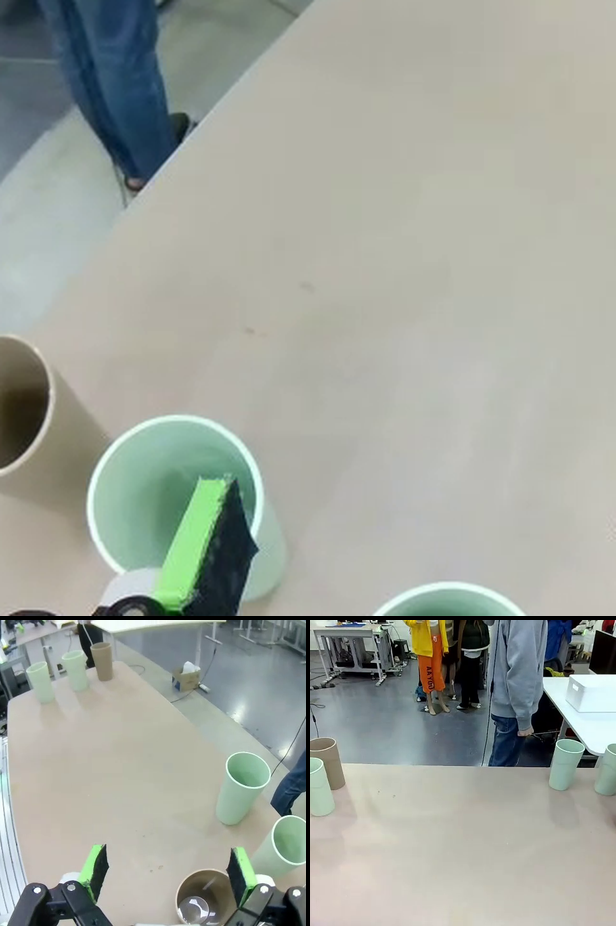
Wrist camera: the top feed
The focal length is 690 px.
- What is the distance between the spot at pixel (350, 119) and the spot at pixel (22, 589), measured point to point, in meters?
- 0.502 m.
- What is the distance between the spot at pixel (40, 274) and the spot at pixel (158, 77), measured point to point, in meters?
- 0.617 m.
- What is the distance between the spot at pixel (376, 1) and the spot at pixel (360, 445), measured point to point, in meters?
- 0.512 m.
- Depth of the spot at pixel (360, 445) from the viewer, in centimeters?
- 49.0 cm.
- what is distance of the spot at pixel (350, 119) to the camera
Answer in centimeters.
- 64.6 cm.
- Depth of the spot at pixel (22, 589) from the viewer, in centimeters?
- 45.9 cm.
